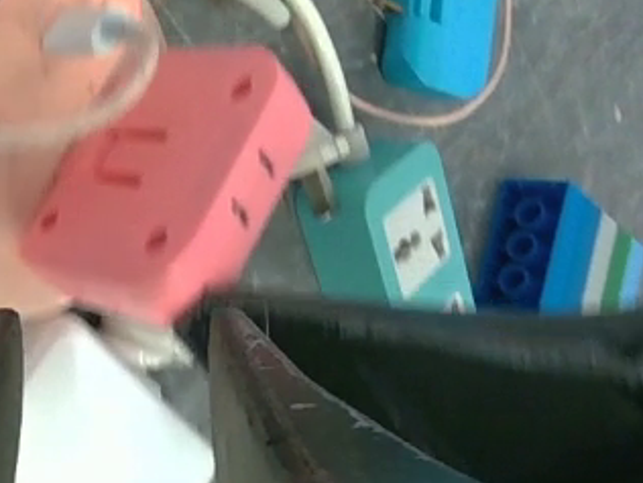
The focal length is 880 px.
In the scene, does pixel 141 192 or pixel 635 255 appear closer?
pixel 141 192

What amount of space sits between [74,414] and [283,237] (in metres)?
0.12

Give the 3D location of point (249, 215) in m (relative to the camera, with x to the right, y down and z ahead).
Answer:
(-0.016, -0.005, 0.184)

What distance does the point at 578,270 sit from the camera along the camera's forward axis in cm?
43.8

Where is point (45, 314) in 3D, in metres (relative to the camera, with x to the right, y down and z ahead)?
(-0.070, 0.019, 0.215)

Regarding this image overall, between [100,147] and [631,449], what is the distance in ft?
0.40

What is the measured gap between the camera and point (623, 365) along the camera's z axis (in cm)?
15.3

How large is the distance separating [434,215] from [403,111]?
5.5cm

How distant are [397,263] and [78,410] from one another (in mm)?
143

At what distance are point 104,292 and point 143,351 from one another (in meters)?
0.06

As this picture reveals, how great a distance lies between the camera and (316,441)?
9.3 cm

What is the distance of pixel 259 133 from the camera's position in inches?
7.20

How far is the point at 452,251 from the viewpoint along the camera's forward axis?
357mm

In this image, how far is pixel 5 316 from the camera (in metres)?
0.13

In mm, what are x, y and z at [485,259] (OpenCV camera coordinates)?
(72, 8, 434)

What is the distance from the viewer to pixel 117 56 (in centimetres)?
16.6

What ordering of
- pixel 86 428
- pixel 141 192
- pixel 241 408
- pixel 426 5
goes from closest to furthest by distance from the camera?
pixel 241 408 → pixel 141 192 → pixel 86 428 → pixel 426 5

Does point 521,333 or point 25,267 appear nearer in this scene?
point 521,333

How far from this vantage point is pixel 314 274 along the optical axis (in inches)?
13.35

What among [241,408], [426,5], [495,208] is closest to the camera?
[241,408]

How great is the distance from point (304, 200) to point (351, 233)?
0.068 feet

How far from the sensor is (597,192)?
1.723 ft

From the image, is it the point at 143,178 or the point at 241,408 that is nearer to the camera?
the point at 241,408
